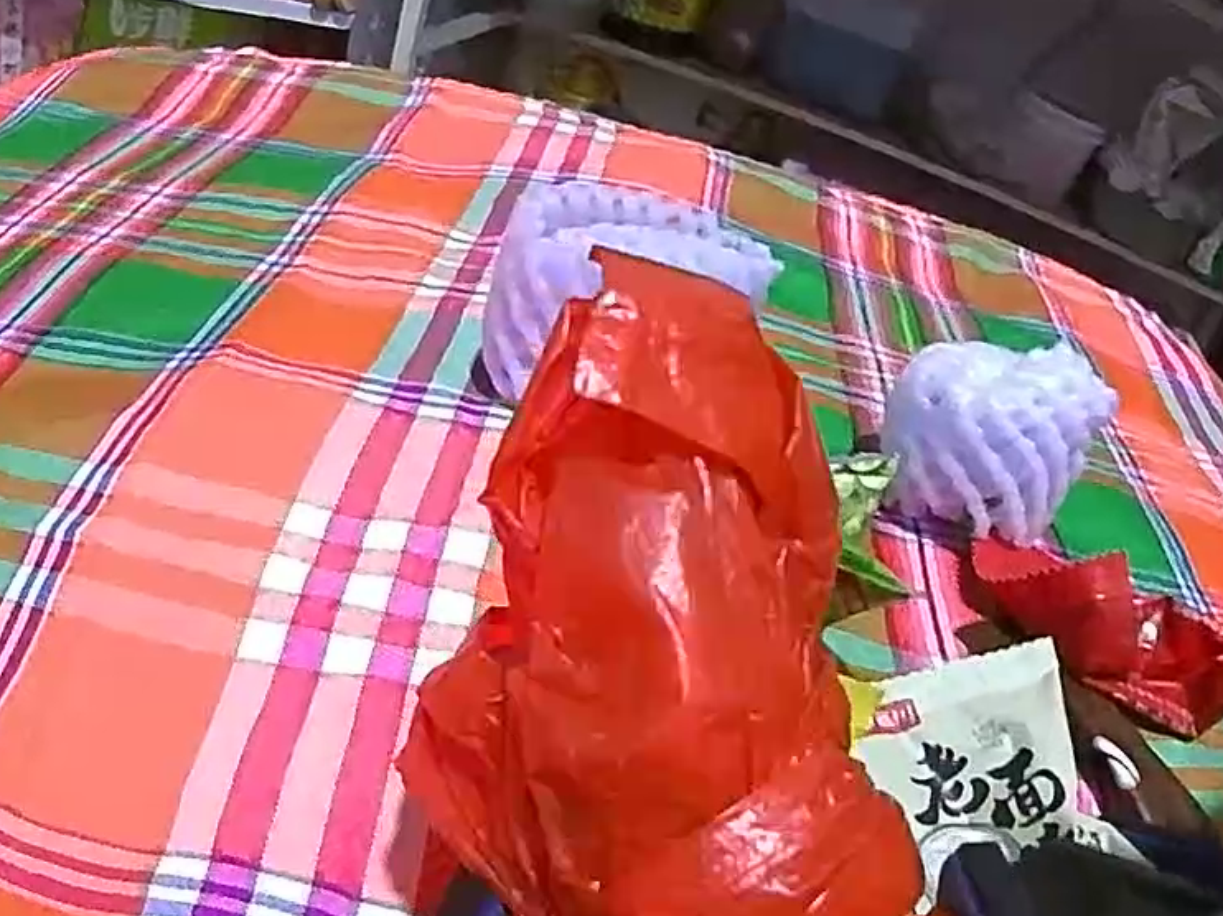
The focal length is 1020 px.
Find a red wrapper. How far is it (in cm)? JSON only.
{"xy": [1131, 618], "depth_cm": 23.2}
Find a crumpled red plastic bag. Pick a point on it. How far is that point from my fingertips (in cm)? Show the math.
Where the fingertips would meet: at (736, 865), depth ≈ 13.1 cm
Crumpled red plastic bag: at (683, 773), depth ≈ 9.1 cm
Forward = object depth - fingertip depth = 9.1 - 13.1 = -4.0 cm
Right of the fingertips ≈ -0.5 cm
Down from the fingertips ≈ -1.9 cm
Distance = sqrt(forward^2 + right^2 + down^2) = sqrt((-4.0)^2 + (-0.5)^2 + (-1.9)^2) = 4.5 cm
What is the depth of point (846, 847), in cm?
9.6
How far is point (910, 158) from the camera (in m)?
1.066
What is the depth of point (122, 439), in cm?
19.6
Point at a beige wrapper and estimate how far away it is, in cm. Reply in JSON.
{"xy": [984, 773], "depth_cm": 20.1}
